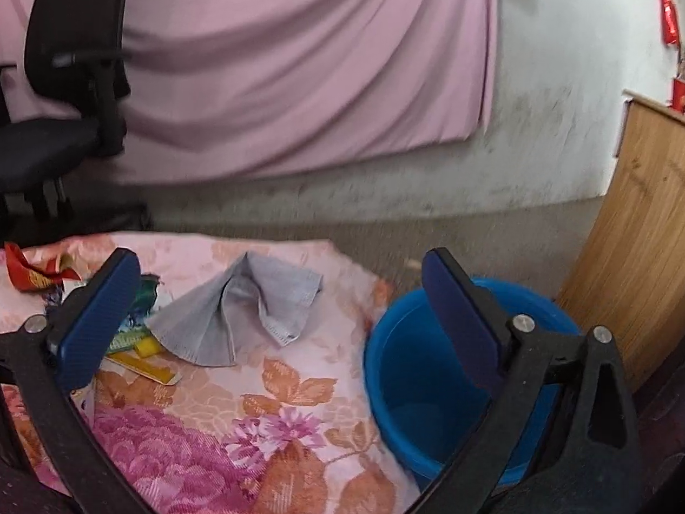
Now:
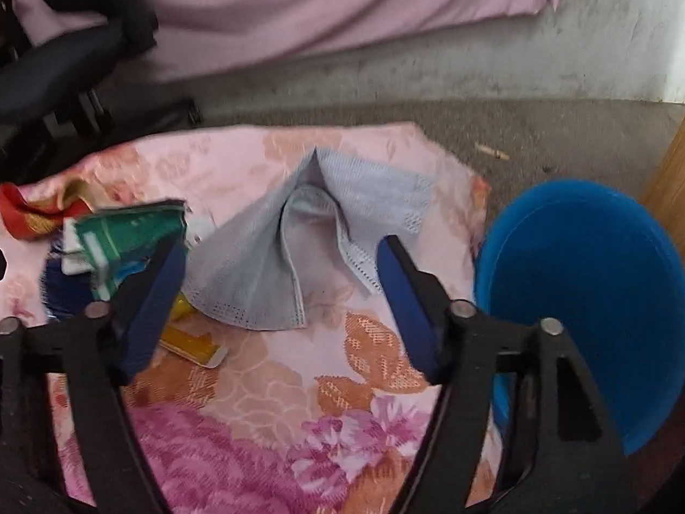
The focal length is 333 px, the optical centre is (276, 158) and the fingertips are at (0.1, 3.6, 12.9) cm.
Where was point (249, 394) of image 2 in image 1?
[196, 403]
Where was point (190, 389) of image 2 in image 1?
[155, 398]
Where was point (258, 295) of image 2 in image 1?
[204, 344]
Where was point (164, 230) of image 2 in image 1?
[142, 295]
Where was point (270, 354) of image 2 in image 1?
[210, 380]
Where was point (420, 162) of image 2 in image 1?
[326, 267]
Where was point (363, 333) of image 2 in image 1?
[275, 370]
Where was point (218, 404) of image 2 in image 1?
[175, 407]
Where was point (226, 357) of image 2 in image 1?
[181, 380]
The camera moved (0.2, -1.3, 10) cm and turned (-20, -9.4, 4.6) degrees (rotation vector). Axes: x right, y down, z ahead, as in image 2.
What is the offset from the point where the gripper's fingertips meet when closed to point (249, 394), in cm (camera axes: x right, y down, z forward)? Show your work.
In image 1: (196, 403)
Lens distortion: too large to triangulate
Depth by eye ≈ 12.5 cm
Right of the camera ≈ -1.2 cm
Down from the camera ≈ 10.9 cm
Offset = (right, down, depth) - fingertips = (-1.2, 10.9, 12.5) - (0.1, 3.6, 12.9) = (-1.3, 7.3, -0.4) cm
Between the fingers? no
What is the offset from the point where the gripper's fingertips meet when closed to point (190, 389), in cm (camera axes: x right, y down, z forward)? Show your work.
In image 1: (155, 398)
Lens distortion: too large to triangulate
Depth by eye ≈ 12.7 cm
Right of the camera ≈ -4.1 cm
Down from the camera ≈ 11.1 cm
Offset = (right, down, depth) - fingertips = (-4.1, 11.1, 12.7) - (0.1, 3.6, 12.9) = (-4.2, 7.5, -0.2) cm
Between the fingers? no
